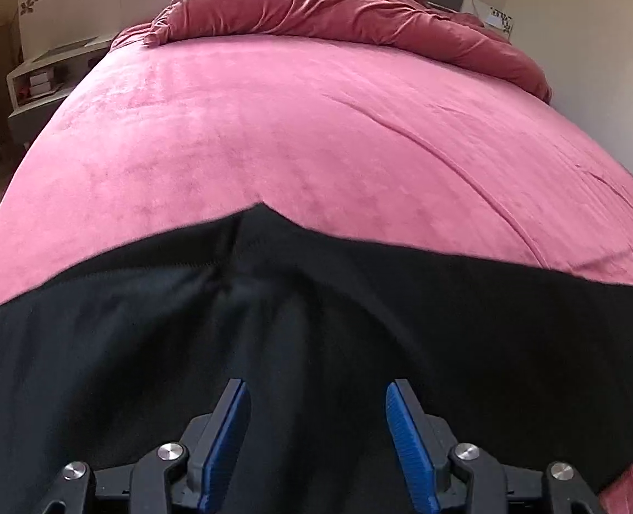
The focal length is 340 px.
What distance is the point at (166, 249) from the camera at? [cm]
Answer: 20.8 centimeters
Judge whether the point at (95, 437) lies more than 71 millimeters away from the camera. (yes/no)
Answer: yes
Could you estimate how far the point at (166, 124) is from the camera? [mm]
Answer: 380 millimeters
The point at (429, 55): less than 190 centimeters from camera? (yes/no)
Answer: yes
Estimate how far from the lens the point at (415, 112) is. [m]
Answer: 0.508 meters
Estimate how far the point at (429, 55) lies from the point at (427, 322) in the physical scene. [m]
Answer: 1.158 meters
